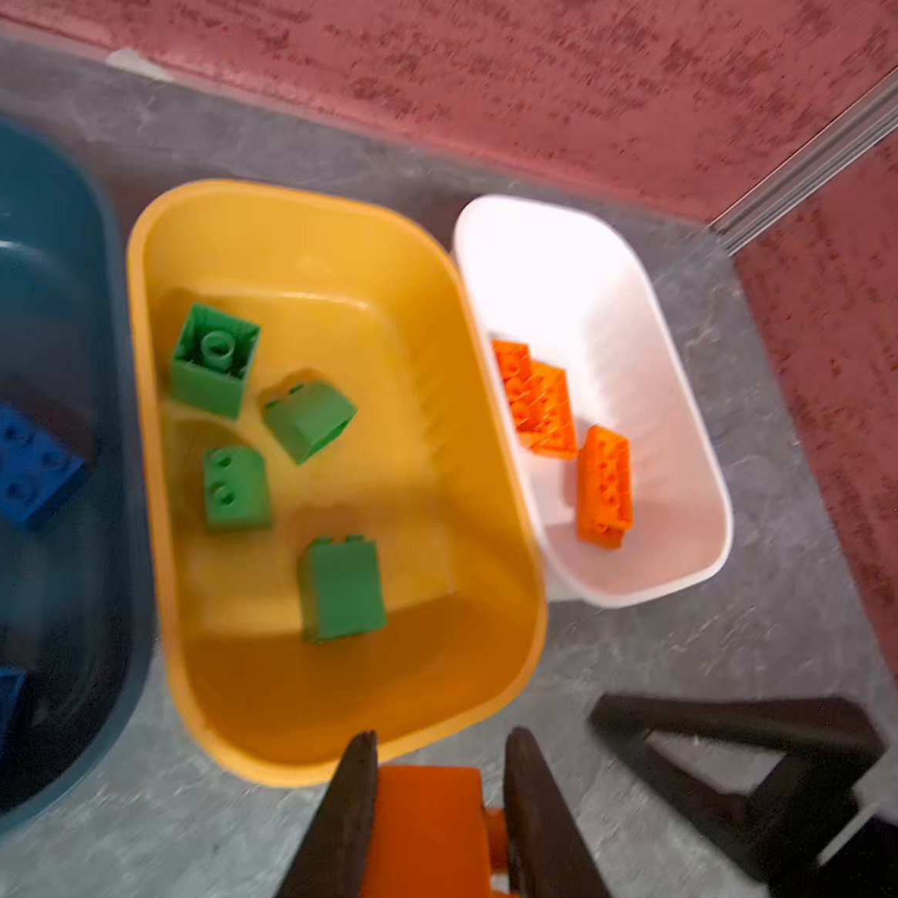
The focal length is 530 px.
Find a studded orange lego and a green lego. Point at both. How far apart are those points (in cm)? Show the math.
Studded orange lego: pixel (603, 509), depth ≈ 34.9 cm
Green lego: pixel (344, 610), depth ≈ 23.6 cm
Offset across the image ≈ 15.5 cm
Depth offset = 34.9 − 23.6 = 11.3 cm
Straight-line distance = √(offset across the image² + depth offset²) = √(15.5² + 11.3²) = 19.2 cm
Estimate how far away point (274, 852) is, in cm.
22.5
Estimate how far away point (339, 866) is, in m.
0.065
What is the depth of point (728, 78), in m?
0.455
